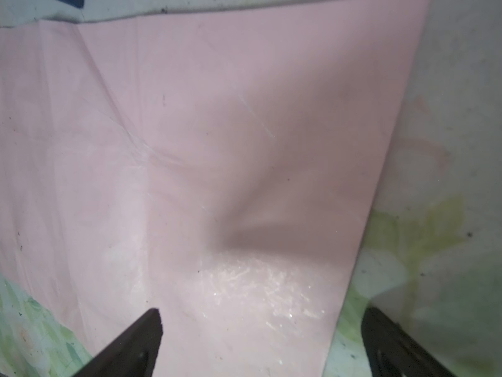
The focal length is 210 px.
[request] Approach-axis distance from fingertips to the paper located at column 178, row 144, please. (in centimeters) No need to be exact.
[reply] 5 centimeters
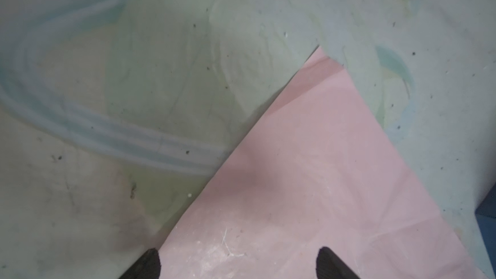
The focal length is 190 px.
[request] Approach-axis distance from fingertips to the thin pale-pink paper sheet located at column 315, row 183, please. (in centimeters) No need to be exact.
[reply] 5 centimeters
